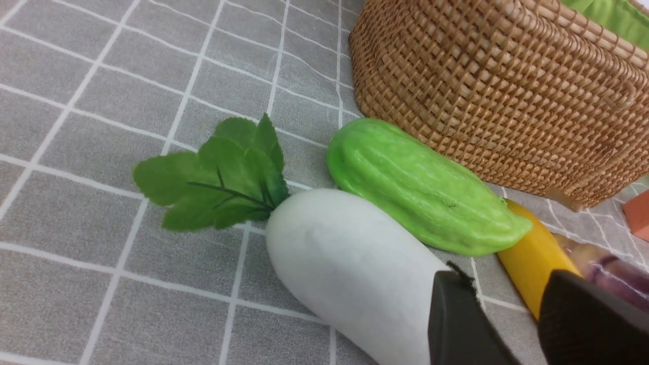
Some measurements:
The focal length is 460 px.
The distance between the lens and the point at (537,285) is 29.0 cm.
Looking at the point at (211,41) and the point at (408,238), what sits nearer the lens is the point at (408,238).
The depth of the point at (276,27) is 37.4 cm.
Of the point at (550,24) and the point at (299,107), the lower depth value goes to the point at (550,24).
